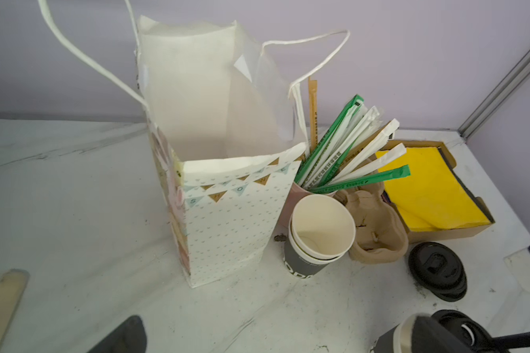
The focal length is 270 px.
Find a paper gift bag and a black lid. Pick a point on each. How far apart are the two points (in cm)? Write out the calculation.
Paper gift bag: at (222, 106), depth ≈ 43.1 cm
Black lid: at (435, 265), depth ≈ 47.3 cm
Difference in the image plane ≈ 44.9 cm
Depth difference = 47.3 − 43.1 = 4.2 cm
Straight-line distance = √(difference in the image plane² + depth difference²) = √(44.9² + 4.2²) = 45.1 cm
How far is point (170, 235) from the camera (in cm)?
44.0
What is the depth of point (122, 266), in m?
0.398
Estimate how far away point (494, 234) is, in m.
0.586
